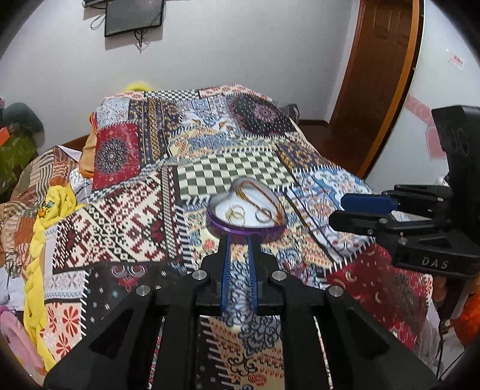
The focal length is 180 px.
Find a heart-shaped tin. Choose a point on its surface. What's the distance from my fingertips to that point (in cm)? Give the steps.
Where the fingertips would meet: pixel (240, 241), depth ≈ 13.1 cm
Heart-shaped tin: pixel (245, 206), depth ≈ 24.4 cm
Ahead = object depth - fingertip depth = 24.4 - 13.1 = 11.3 cm
Right of the fingertips ≈ 0.7 cm
Down from the fingertips ≈ -1.7 cm
Total distance = sqrt(ahead^2 + right^2 + down^2) = sqrt(11.3^2 + 0.7^2 + (-1.7)^2) = 11.4 cm
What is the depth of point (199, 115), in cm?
57.0
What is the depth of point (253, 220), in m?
0.227
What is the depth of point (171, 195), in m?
0.264
